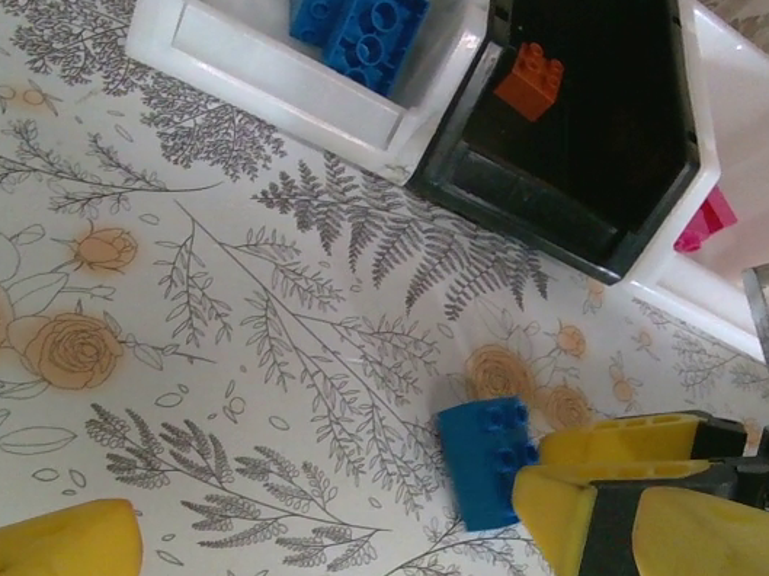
| left or right from the fingertips to the black tray located at (545, 205) | right |
| pre-approach fingertip alignment for the blue bricks located at (359, 24) | 0.4 in left; 3.1 in up |
